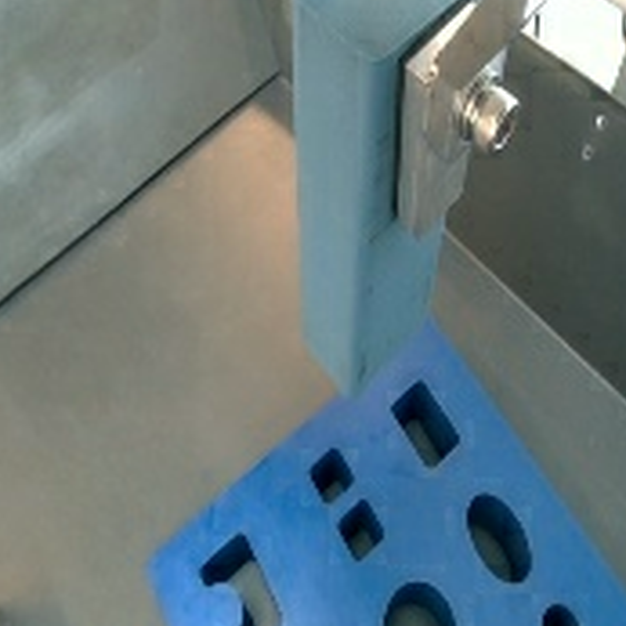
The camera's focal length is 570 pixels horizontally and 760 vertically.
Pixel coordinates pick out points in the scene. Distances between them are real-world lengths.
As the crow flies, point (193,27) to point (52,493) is 33.6 centimeters.
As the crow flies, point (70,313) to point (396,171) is 43.0 centimeters.
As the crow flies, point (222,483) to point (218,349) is 8.6 centimeters.
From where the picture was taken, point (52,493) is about 43.4 centimeters away.
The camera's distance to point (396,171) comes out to 13.3 centimeters.
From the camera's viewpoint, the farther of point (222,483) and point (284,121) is point (284,121).
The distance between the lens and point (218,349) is 47.4 centimeters.
